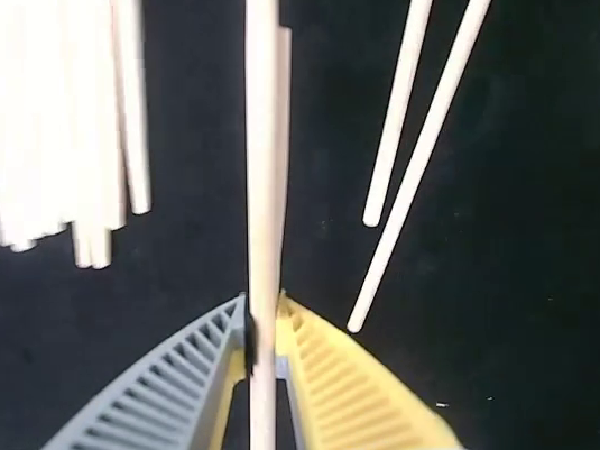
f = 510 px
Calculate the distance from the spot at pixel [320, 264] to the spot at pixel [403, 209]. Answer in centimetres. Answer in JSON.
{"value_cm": 3.8}
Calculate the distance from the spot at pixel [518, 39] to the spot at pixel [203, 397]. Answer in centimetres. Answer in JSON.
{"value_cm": 14.4}
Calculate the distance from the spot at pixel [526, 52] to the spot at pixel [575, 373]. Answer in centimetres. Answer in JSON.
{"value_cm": 14.7}
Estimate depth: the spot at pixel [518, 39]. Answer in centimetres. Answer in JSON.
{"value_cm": 16.4}
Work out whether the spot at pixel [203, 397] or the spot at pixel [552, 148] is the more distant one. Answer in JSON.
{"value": "spot at pixel [552, 148]"}
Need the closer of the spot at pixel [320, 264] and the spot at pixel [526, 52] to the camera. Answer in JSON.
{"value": "spot at pixel [526, 52]"}
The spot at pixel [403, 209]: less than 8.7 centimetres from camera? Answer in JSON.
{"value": false}
